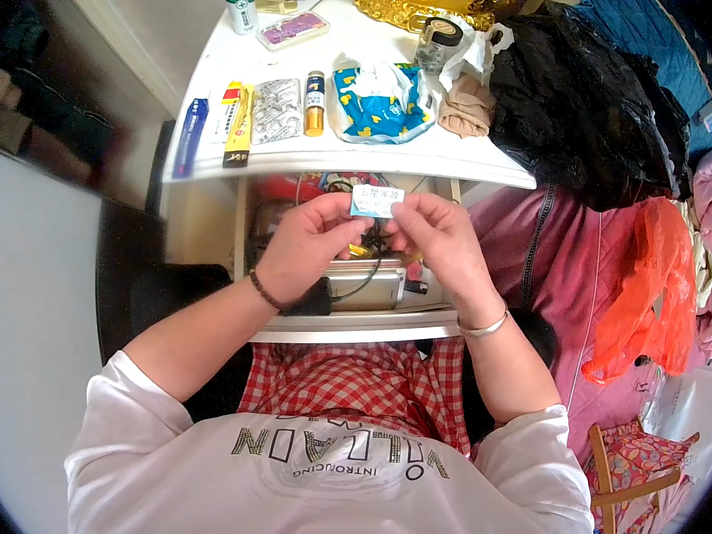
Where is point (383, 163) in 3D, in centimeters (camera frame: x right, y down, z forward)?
(3.0, -10.9, 27.6)

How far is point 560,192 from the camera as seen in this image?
33.0 centimetres

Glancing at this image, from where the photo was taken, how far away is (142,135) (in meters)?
0.59

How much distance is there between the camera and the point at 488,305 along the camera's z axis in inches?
9.63

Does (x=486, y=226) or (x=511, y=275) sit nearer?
(x=511, y=275)

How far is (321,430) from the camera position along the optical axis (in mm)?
229

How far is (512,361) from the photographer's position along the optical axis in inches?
9.73

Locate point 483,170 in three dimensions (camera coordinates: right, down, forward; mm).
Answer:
(151, -114, 287)

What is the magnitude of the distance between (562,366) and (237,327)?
0.45 m

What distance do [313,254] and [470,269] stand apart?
5.61 inches

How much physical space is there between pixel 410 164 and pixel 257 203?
240mm

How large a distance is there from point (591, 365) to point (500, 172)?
255 mm

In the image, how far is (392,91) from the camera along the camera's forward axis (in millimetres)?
237

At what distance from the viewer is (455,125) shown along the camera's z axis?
0.875ft

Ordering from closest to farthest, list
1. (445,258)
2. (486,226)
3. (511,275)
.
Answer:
(445,258) < (511,275) < (486,226)

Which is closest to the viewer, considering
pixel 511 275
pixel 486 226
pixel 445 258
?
pixel 445 258

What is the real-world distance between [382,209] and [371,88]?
12.7 centimetres

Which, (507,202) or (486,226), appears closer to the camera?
(507,202)

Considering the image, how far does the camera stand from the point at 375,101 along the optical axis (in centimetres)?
24.0

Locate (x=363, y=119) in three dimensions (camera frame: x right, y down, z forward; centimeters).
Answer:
(0.8, -13.9, 23.2)

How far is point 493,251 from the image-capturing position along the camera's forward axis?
460 mm

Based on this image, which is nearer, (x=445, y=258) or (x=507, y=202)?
(x=445, y=258)

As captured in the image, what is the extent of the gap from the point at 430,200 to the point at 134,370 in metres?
0.35
